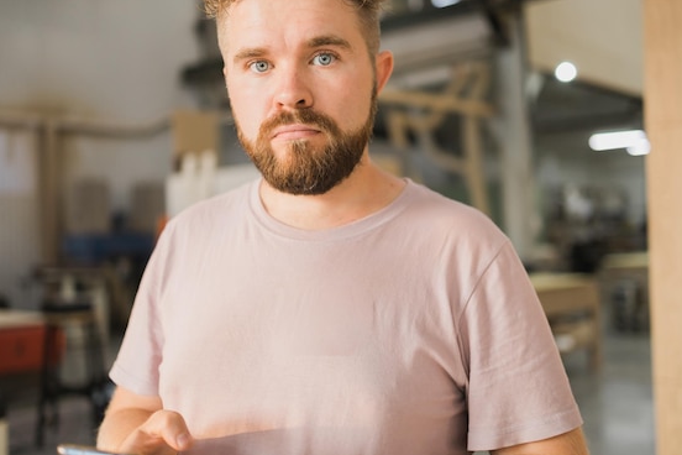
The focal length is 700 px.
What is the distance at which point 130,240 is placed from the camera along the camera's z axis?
10.8 metres

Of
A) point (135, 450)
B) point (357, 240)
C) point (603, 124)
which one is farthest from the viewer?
point (603, 124)

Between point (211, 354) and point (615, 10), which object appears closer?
point (211, 354)

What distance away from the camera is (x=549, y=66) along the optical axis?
937cm

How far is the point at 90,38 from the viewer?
11.3 meters

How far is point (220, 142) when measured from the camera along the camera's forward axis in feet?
36.2

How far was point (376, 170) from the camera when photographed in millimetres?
1257

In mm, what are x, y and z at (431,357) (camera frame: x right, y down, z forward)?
(138, 198, 1066)

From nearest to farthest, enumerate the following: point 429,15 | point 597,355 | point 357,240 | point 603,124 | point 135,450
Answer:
point 135,450 < point 357,240 < point 597,355 < point 429,15 < point 603,124

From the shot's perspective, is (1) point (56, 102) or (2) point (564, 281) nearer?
(2) point (564, 281)

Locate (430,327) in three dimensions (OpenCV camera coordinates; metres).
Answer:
(0.14, 0.15, 1.08)

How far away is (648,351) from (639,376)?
4.60 feet

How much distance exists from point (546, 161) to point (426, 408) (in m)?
20.0

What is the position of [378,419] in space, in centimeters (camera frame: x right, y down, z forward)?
(6, 28, 103)

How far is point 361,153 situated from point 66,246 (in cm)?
1034

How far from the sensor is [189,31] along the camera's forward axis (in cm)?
1250

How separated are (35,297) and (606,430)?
8689 mm

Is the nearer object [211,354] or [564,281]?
[211,354]

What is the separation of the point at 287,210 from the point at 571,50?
30.6 ft

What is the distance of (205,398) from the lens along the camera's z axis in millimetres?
1121

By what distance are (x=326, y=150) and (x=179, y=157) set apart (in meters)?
8.50

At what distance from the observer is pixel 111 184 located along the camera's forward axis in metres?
11.4

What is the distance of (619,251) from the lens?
13.2m
